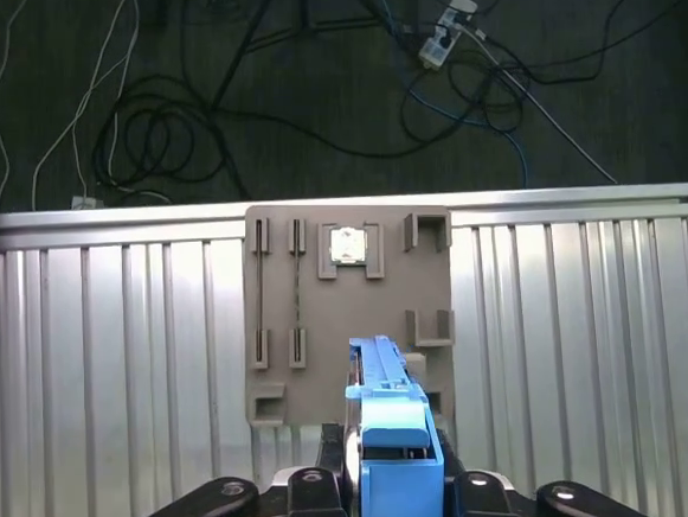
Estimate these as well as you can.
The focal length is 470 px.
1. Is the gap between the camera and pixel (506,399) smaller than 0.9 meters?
yes
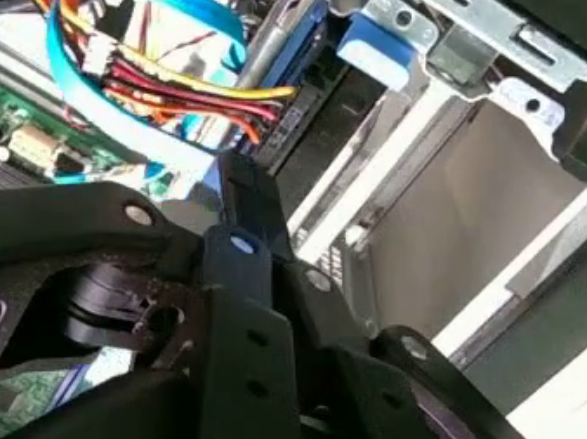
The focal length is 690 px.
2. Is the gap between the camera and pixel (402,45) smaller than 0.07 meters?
no
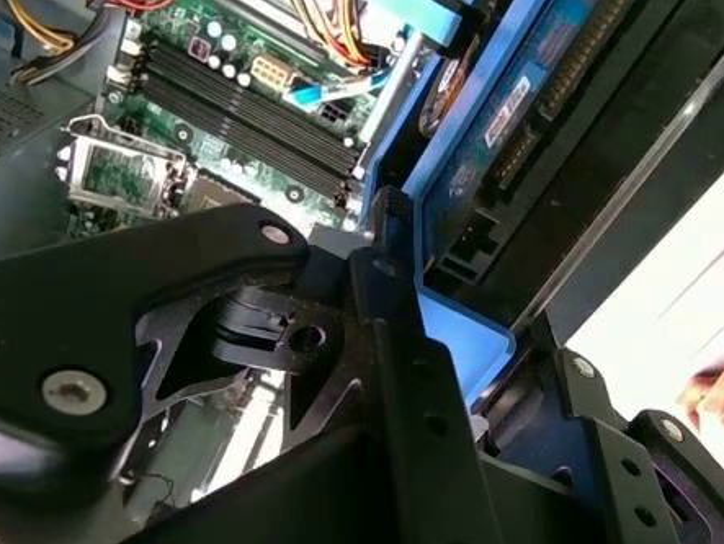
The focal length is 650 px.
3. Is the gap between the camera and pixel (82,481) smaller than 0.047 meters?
no
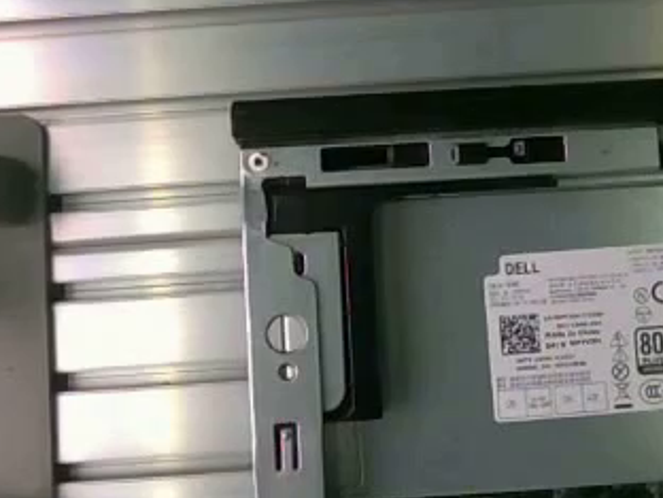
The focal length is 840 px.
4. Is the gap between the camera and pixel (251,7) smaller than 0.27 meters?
no
